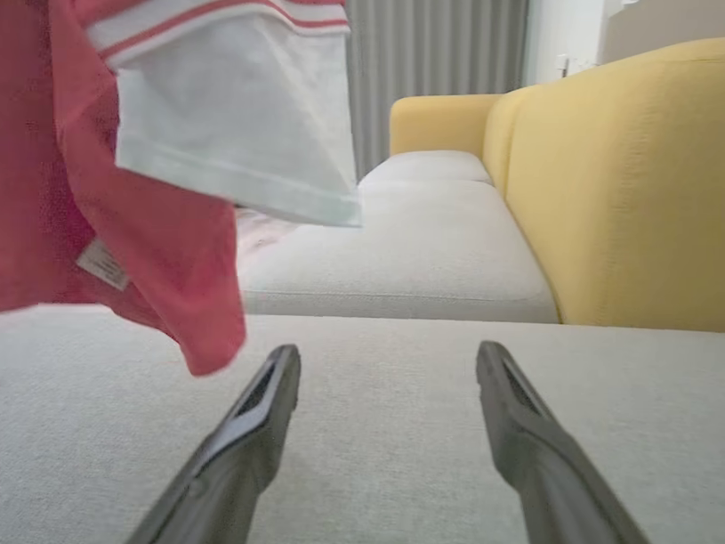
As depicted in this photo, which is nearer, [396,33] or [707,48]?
[707,48]

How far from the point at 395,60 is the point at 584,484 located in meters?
3.743

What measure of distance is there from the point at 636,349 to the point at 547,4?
2649mm

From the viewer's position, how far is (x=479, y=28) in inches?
126.69

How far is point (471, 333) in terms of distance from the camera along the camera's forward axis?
44.8 cm

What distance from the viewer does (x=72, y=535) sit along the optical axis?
0.255 metres

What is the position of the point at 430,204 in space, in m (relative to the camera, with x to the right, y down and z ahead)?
(0.174, -0.168, 1.112)

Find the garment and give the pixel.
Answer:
[104,142]

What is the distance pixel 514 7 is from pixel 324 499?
366.0 centimetres

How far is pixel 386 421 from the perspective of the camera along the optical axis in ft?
1.067

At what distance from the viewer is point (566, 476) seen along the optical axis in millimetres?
65

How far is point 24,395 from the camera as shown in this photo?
1.295 feet

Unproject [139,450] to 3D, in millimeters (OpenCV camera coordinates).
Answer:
(-158, 127, 315)

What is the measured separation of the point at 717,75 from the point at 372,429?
1.723 feet

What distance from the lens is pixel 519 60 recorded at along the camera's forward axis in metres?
3.238

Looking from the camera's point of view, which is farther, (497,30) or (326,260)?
(497,30)

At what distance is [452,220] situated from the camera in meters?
0.971

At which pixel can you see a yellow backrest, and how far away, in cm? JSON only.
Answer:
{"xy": [682, 186], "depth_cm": 49.2}

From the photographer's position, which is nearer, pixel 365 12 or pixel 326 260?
pixel 326 260
